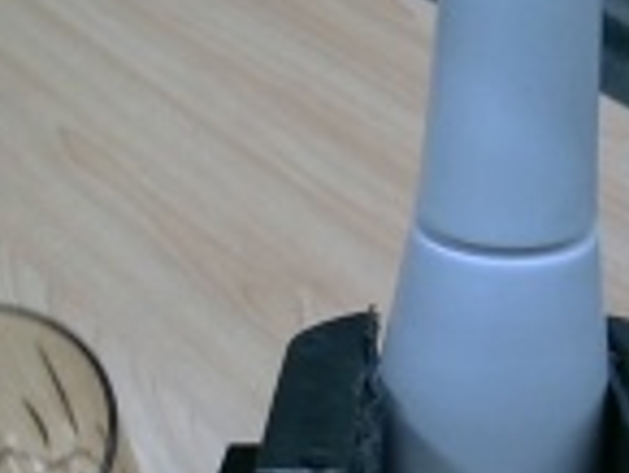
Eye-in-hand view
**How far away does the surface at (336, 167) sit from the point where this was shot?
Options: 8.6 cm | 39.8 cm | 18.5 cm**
39.8 cm

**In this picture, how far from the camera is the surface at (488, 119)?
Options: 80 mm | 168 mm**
80 mm

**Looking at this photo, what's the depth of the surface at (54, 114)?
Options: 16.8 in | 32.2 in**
16.8 in

